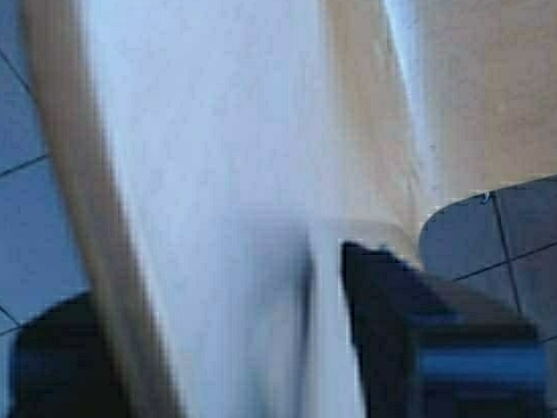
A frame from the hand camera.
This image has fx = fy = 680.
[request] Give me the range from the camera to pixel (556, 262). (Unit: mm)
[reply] 1212 millimetres
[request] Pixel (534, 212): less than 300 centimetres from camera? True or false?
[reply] true
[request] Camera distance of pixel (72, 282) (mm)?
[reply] 1176 millimetres
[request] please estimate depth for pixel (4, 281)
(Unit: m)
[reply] 1.163 metres
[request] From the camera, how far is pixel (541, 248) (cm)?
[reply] 118.9 centimetres
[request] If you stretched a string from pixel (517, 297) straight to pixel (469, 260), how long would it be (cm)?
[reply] 13.8 centimetres
